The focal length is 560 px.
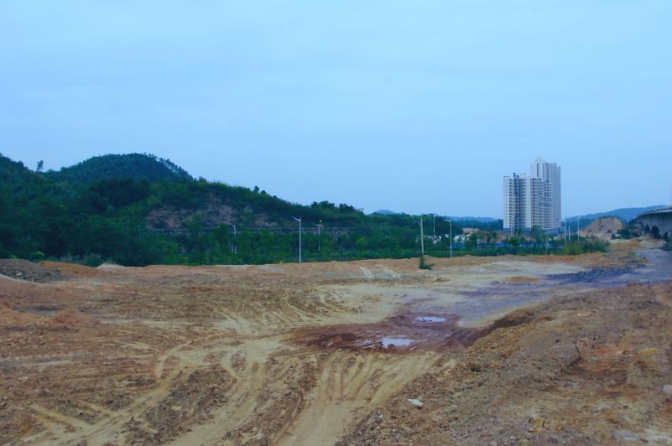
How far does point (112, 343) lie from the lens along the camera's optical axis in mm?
13585

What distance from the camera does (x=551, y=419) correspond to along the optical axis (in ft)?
21.7

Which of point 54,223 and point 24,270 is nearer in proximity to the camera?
point 24,270

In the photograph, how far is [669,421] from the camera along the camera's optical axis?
6.26 meters

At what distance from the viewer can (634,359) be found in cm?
928

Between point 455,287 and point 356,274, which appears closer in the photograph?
point 455,287

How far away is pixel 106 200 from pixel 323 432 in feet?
200

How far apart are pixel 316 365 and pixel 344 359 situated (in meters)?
0.87

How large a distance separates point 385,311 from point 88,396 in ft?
38.1

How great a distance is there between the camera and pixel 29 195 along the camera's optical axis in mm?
53729

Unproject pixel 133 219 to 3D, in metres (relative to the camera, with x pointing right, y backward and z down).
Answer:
(-18.21, -50.96, -0.29)

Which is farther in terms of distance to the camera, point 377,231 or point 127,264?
point 377,231

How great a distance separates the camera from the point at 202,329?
15.8 meters

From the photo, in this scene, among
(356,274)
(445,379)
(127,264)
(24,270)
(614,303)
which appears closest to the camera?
(445,379)

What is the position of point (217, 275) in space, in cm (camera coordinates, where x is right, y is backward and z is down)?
(-641, -3037, 287)

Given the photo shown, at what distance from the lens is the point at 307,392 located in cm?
956

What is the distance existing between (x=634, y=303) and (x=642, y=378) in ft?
26.9

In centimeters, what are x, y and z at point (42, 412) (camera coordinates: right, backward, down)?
(-451, -861, 291)

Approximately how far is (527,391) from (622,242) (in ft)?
206

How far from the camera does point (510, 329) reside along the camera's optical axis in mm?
13875

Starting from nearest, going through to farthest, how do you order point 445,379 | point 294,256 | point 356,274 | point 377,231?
point 445,379, point 356,274, point 294,256, point 377,231

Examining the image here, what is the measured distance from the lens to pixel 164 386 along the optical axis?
10023mm

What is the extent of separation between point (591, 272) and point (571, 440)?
28.8m
